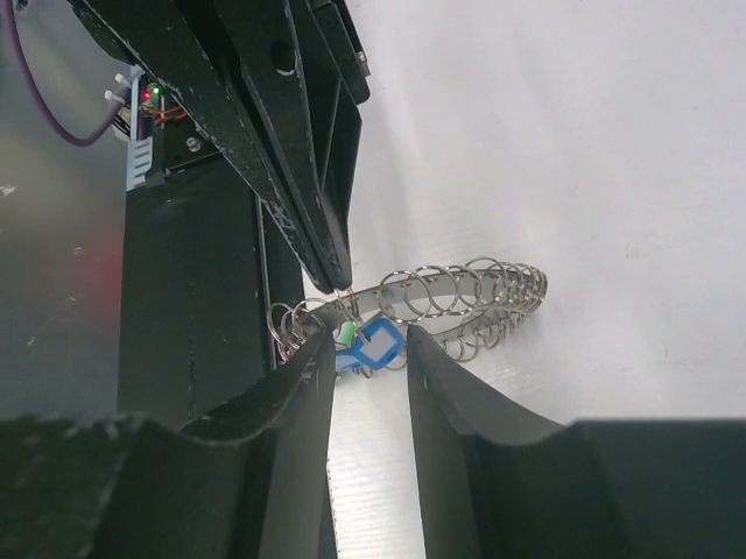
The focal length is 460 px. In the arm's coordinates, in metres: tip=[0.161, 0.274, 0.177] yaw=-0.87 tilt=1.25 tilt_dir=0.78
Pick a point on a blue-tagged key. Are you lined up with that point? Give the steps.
Blue-tagged key: pixel (371, 355)
Going straight down, the gripper lands at: (435, 397)
Error right in the image ≈ -0.012 m
Error up in the image ≈ 0.005 m
Image right, in the arm's axes = (cos(yaw), sin(yaw)) = (cos(-0.87), sin(-0.87)) = (0.645, -0.764)
Image up, in the arm's axes = (-sin(yaw), cos(yaw)) = (0.764, 0.645)
Move = error right * image right + error up * image up = -0.012 * (0.645, -0.764) + 0.005 * (0.764, 0.645) = (-0.004, 0.012) m
Goal = tip + move = (0.161, 0.274) + (-0.004, 0.012) = (0.157, 0.286) m
Length of the move = sqrt((-0.004)^2 + 0.012^2) = 0.013 m
Lined up (within 0.02 m)? 0.013 < 0.02, so yes
